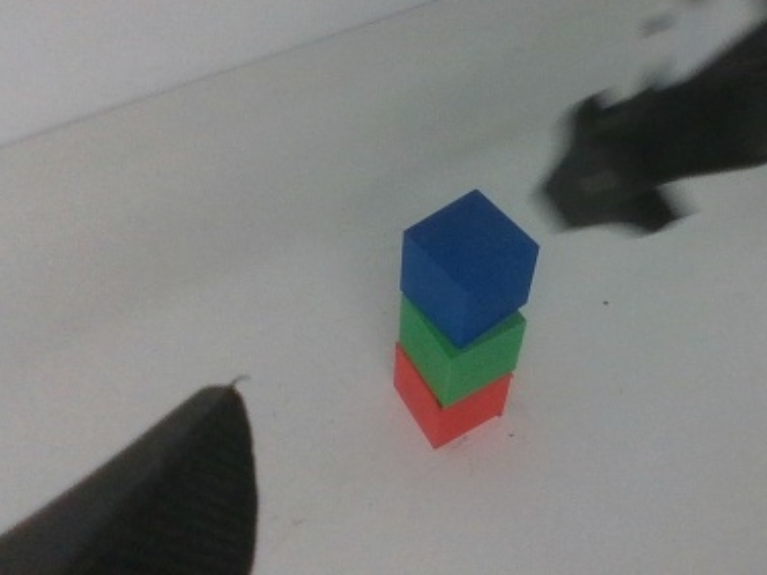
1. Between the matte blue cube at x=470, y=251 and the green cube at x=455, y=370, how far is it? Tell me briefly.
About 6.8 cm apart.
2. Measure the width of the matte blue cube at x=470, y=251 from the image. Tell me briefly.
6.5 cm
